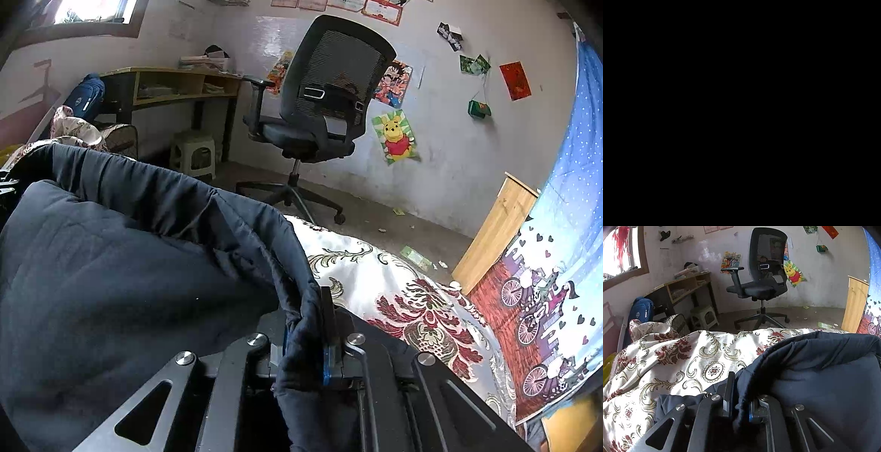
From the camera's point of view, is the surface at (x=666, y=324) more than 34 cm away? Reply YES or NO.
Answer:
YES.
From the camera's point of view, is the wooden desk near (x=682, y=287) more than 110 cm away? Reply YES or NO.
Answer:
NO.
From the camera's point of view, is the small plastic stool near (x=704, y=317) more than 200 cm away? Reply YES or NO.
Answer:
NO.
